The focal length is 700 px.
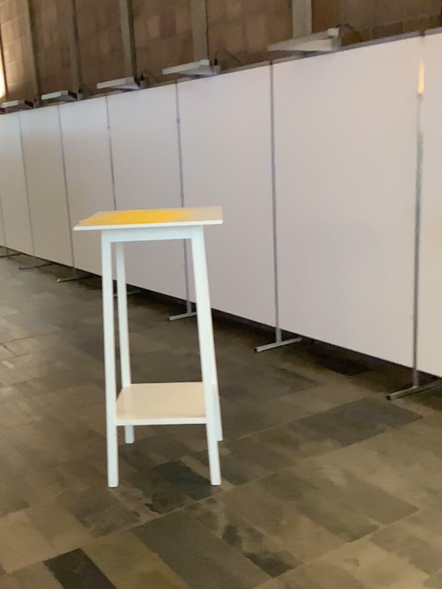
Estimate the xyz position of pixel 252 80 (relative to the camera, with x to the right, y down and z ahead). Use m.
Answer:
(0.21, -1.44, 4.78)

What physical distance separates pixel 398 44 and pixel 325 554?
2675 millimetres

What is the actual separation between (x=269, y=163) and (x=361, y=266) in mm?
1023

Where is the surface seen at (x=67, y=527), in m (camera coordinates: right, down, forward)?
(-0.61, 0.93, 2.77)

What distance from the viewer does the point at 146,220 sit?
3.03 meters

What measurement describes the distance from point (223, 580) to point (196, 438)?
1134 mm

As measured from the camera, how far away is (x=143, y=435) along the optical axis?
3.63 m

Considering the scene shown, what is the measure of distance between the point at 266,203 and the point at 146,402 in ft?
7.15

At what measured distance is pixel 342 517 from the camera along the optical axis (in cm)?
278

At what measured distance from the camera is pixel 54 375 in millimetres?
4566

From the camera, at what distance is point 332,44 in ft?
14.4

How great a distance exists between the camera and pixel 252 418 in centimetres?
380

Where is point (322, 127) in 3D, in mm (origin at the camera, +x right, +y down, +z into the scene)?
(622, -1028, 4366)

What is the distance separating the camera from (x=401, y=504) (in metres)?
2.86

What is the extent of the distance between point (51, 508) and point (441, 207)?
96.6 inches

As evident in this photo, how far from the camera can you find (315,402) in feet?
13.0

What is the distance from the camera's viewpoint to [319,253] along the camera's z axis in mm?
4580
